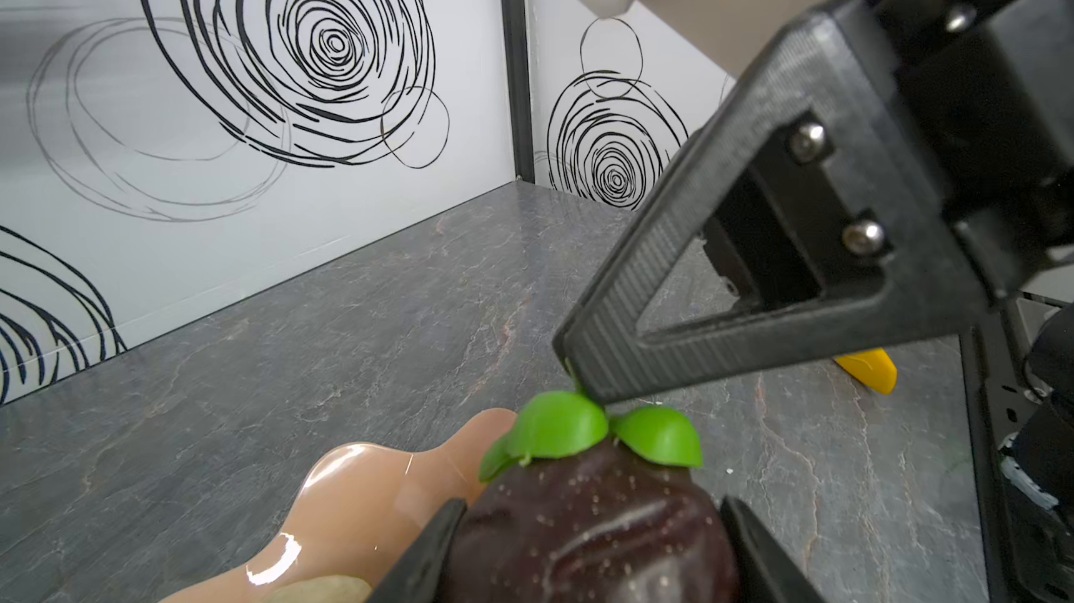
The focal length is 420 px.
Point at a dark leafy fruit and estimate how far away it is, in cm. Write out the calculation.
Pixel: (656, 429)
Opposite edges: (613, 431), (699, 439)
Size in the image = √((699 - 613)² + (439 - 431)²) = 86 px
Physical size ≈ 1.8 cm
Distance from the camera = focal length × physical size / size in the image = 420 × 1.8 / 86 = 8.8 cm
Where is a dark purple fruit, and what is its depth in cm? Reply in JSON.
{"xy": [589, 557], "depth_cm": 6.6}
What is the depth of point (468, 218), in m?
0.679
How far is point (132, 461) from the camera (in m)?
0.322
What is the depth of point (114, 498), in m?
0.298
